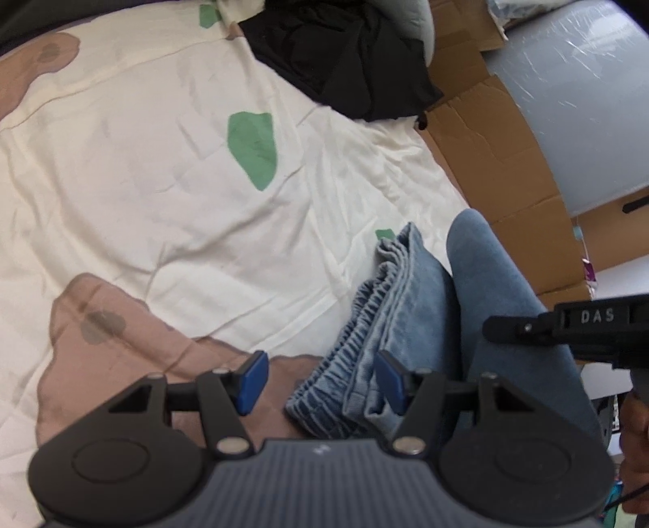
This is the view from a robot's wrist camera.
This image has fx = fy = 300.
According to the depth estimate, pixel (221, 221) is 202 mm from the camera.
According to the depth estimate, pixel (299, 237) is 248 mm from the camera.
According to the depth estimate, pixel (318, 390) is 195 mm from the camera.
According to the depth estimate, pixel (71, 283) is 130 mm from the camera.
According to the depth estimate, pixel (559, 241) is 510 mm from the camera.
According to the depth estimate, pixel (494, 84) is 460 mm from the camera.
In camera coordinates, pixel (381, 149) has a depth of 369 mm.
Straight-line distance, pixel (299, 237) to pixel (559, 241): 609 mm.
